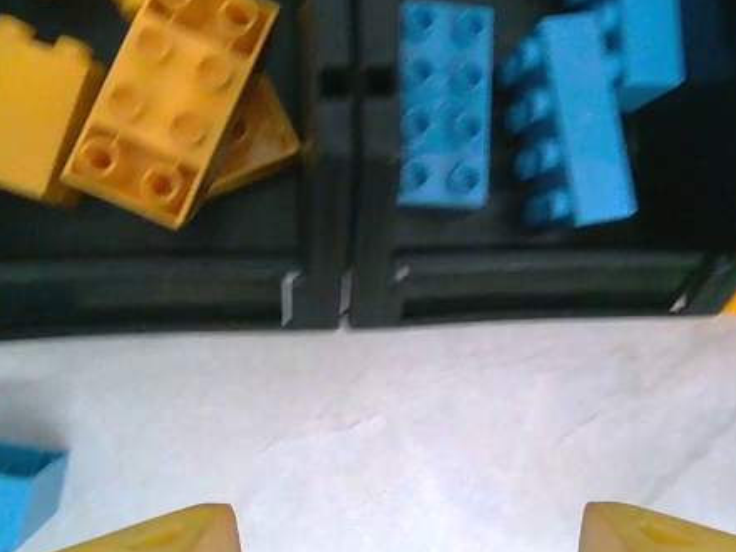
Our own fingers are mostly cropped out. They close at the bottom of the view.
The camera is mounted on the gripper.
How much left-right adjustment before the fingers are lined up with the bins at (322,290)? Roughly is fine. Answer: Roughly 2 centimeters to the left for the bins at (322,290).
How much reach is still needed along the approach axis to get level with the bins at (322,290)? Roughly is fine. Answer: 9 centimeters more.
